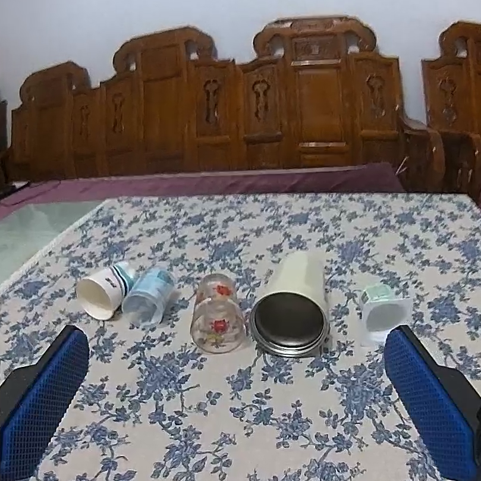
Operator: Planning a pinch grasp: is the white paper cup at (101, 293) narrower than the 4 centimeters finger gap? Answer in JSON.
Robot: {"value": false}
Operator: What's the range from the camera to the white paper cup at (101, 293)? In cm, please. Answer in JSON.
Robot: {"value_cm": 50.0}
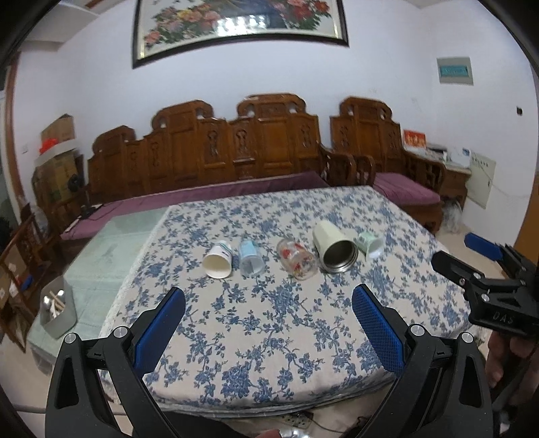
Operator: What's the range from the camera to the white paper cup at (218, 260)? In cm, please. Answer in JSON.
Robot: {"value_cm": 46.4}
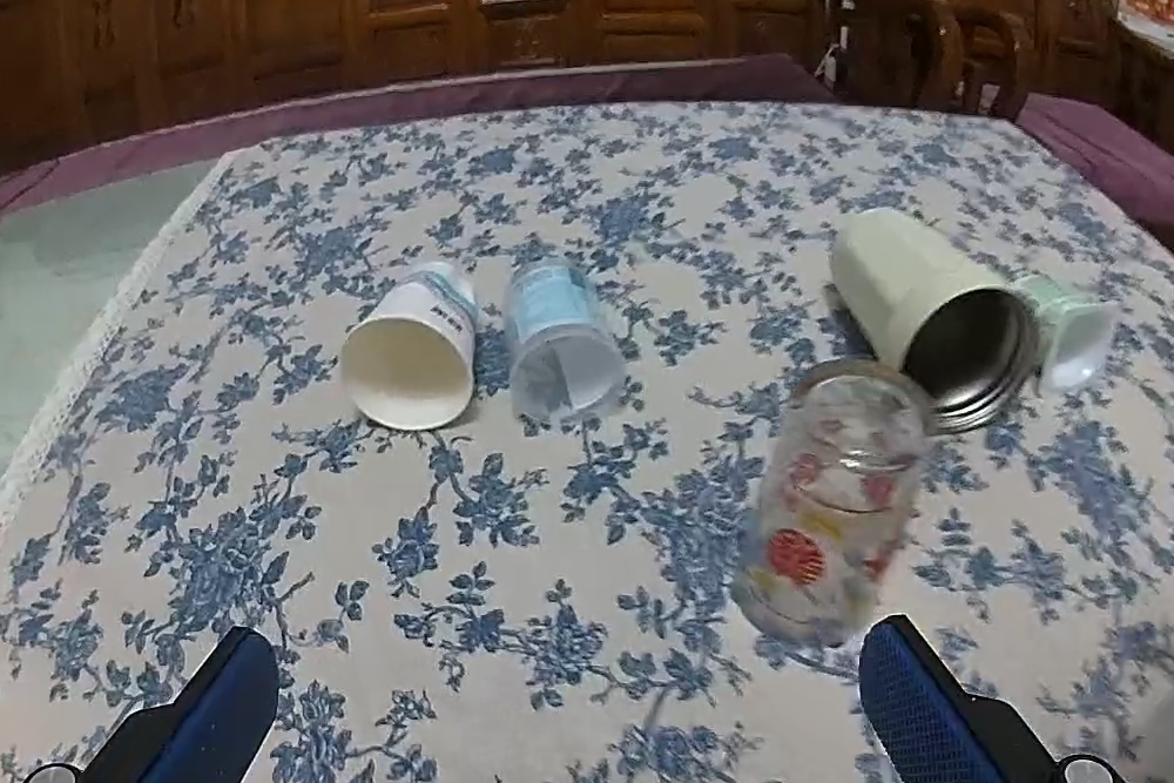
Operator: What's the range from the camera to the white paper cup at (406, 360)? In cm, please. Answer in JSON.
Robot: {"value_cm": 36.2}
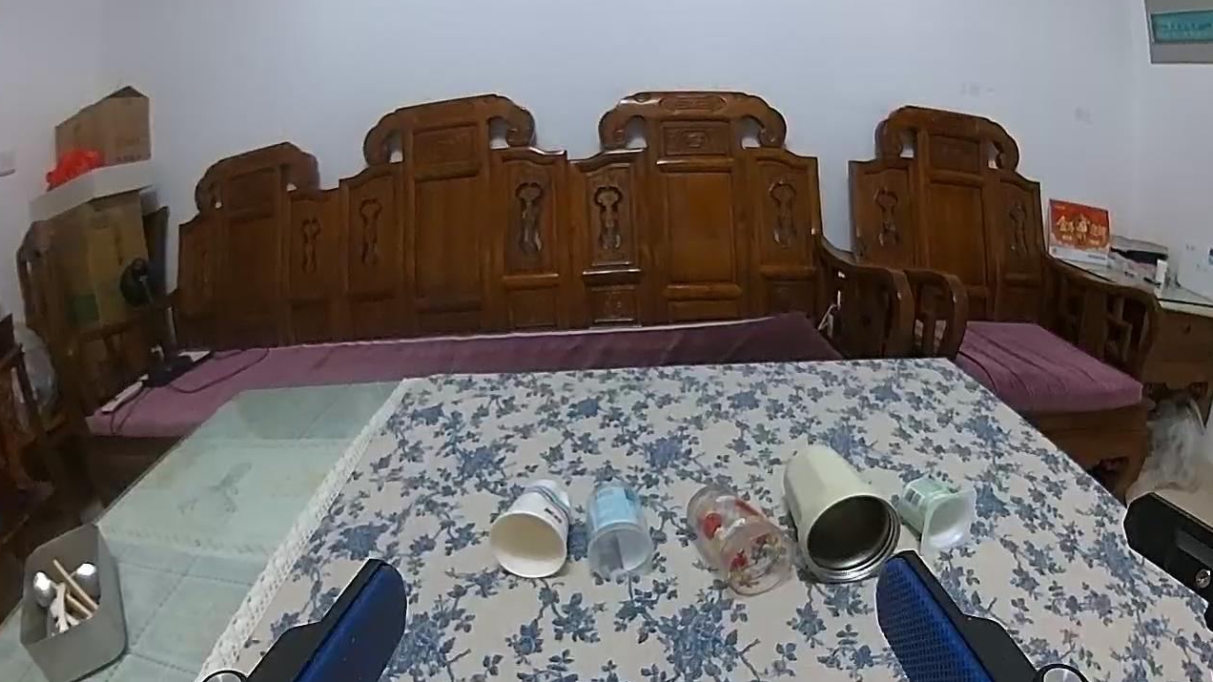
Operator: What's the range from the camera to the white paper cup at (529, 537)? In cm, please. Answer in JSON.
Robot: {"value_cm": 50.7}
